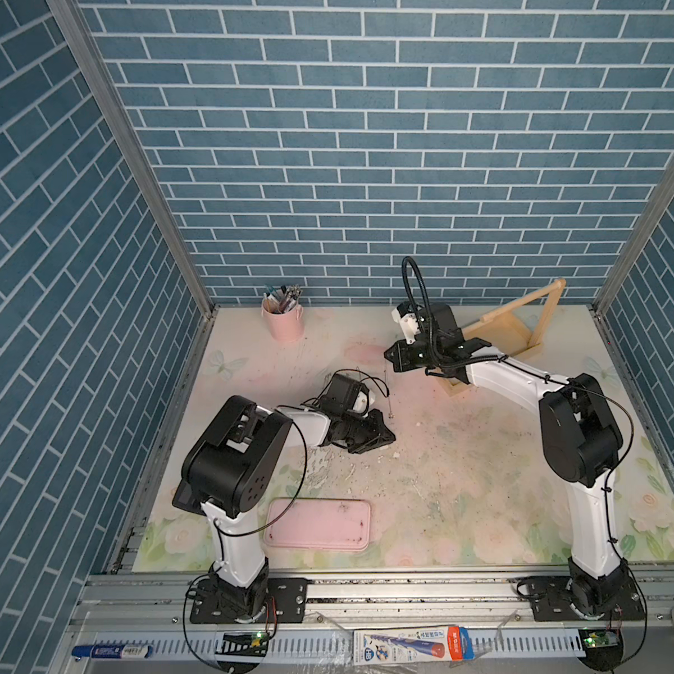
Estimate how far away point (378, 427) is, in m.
0.858
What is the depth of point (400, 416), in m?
1.006
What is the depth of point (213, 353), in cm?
112.9
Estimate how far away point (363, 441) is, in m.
0.872
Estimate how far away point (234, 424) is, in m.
0.536
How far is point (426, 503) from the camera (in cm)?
87.1
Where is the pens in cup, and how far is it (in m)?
(285, 298), 1.020 m
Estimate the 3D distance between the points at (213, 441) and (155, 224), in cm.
73.0
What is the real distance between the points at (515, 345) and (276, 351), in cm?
66.1
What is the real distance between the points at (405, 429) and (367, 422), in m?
0.140
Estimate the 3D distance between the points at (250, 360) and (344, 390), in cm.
41.6
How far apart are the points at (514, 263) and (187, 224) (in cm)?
87.2
